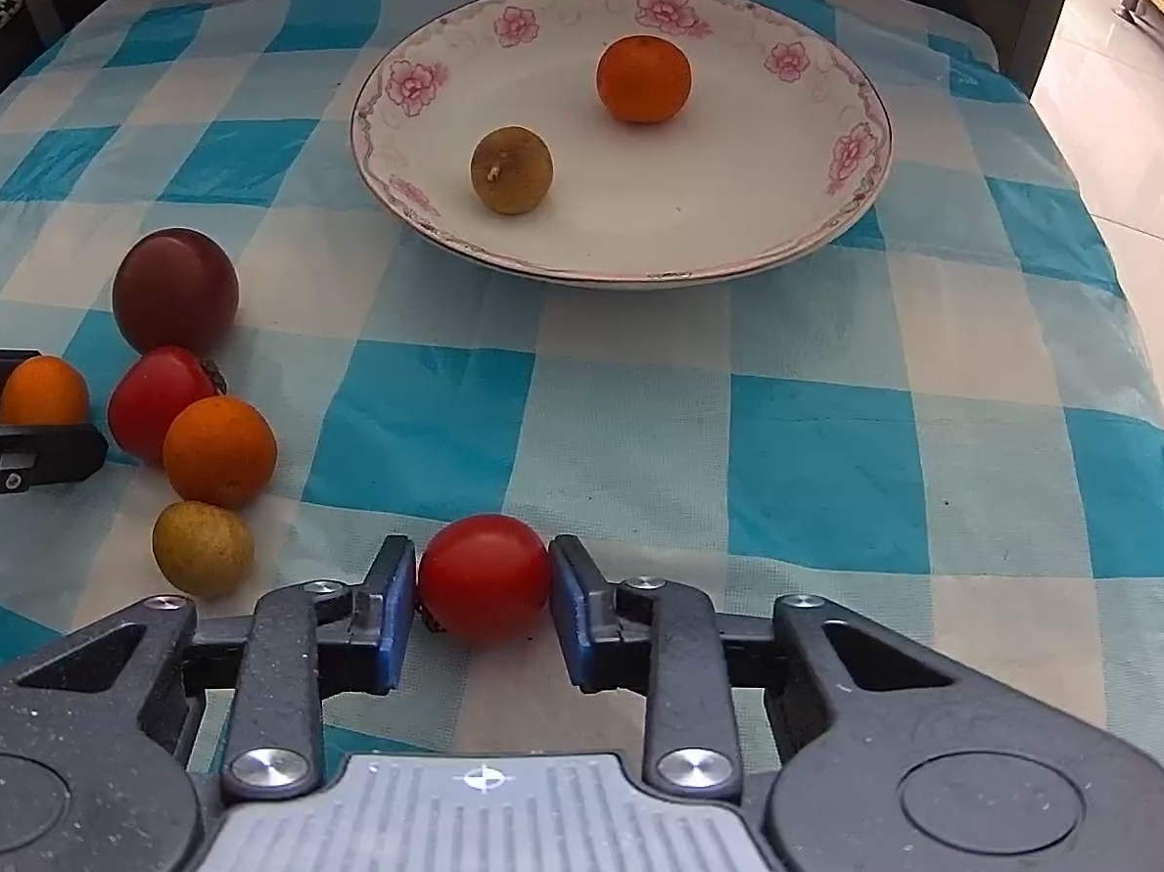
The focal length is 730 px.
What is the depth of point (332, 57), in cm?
32.6
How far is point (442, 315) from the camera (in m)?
0.226
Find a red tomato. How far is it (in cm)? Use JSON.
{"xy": [482, 574], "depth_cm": 13.3}
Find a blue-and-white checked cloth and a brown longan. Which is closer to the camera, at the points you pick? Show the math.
Blue-and-white checked cloth: at (826, 432), depth ≈ 18.6 cm
Brown longan: at (511, 169), depth ≈ 22.4 cm
Compare the depths: 18.6 < 22.4
Answer: blue-and-white checked cloth
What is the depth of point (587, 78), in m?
0.277
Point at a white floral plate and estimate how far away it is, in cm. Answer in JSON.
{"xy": [826, 236], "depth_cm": 17.9}
